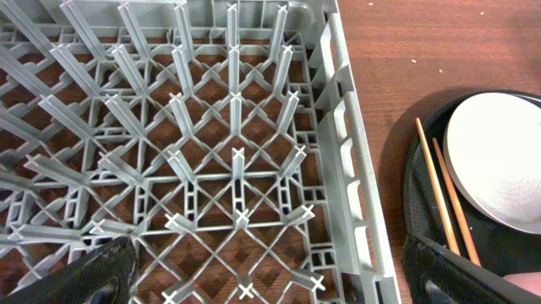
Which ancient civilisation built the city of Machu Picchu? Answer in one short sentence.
Machu Picchu was built by the Inca.

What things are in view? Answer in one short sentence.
There is a plastic rack with prongs, a dark tray holding a white round item and two thin sticks, a wooden surface, and dark gripper fingers at the bottom edge.

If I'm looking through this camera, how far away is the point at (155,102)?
The camera sees the point at (155,102) at a depth of 320 millimetres.

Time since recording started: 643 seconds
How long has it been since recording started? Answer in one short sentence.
It has been 643 seconds since recording started.

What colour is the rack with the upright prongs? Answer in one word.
Grey

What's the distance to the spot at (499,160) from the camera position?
From the lens, the spot at (499,160) is about 364 millimetres away.

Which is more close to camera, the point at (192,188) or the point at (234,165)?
Of the point at (192,188) and the point at (234,165), nearest the camera position is the point at (234,165).

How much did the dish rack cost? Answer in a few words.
Can't tell from the photo

